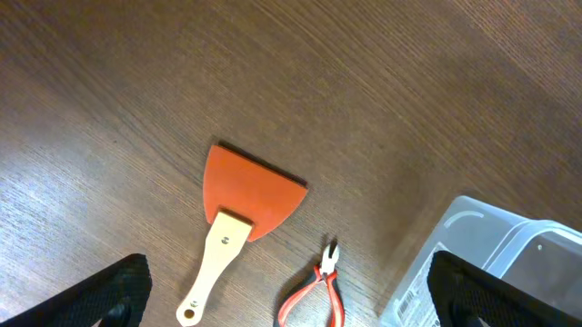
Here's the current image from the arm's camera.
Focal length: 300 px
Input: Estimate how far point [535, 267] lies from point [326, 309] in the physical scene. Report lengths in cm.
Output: About 21.9 cm.
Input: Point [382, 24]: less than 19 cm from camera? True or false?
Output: false
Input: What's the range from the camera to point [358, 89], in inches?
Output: It's about 10.5 in away.
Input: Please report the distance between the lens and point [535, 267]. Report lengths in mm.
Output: Maybe 300 mm.
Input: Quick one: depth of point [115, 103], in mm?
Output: It's 268 mm away.
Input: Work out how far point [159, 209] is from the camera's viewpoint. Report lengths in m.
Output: 0.287 m.
